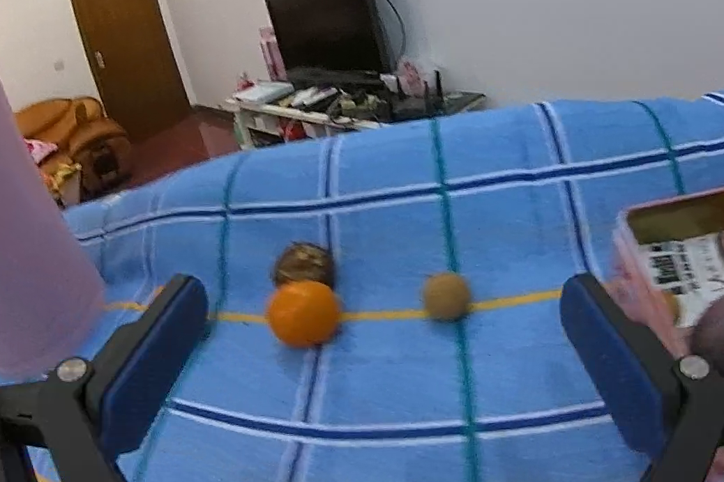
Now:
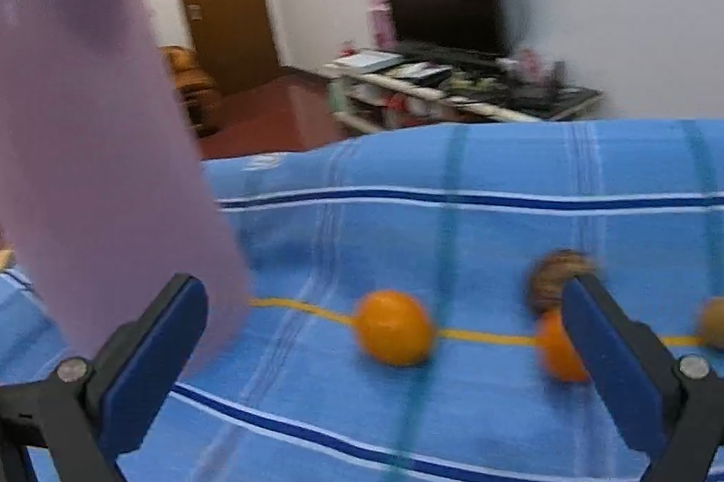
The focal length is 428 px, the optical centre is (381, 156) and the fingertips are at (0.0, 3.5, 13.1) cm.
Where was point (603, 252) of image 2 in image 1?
[338, 242]
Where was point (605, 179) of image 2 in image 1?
[342, 182]
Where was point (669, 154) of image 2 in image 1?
[412, 151]
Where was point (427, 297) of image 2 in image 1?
[212, 292]
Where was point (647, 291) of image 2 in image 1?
[383, 273]
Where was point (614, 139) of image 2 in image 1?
[358, 146]
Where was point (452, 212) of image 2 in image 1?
[226, 223]
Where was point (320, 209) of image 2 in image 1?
[145, 231]
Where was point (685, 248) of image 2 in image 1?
[418, 232]
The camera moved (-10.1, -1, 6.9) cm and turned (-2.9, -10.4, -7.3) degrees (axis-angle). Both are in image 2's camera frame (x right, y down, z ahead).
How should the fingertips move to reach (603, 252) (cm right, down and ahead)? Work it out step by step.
Match in image 1: (338, 242)
Lens distortion: too large to triangulate
Estimated depth ~ 20.5 cm
Right of the camera ~ 12.0 cm
Down from the camera ~ 5.2 cm
Offset = (right, down, depth) - fingertips = (12.0, 5.2, 20.5) - (0.0, 3.5, 13.1) = (12.0, 1.7, 7.4) cm
Would the fingertips close on that exact spot? no
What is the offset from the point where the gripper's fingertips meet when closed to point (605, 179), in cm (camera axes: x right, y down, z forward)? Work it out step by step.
Match in image 1: (342, 182)
Lens distortion: too large to triangulate
Estimated depth ~ 22.2 cm
Right of the camera ~ 12.9 cm
Down from the camera ~ 1.3 cm
Offset = (right, down, depth) - fingertips = (12.9, 1.3, 22.2) - (0.0, 3.5, 13.1) = (12.9, -2.2, 9.1) cm
Would the fingertips close on that exact spot? no
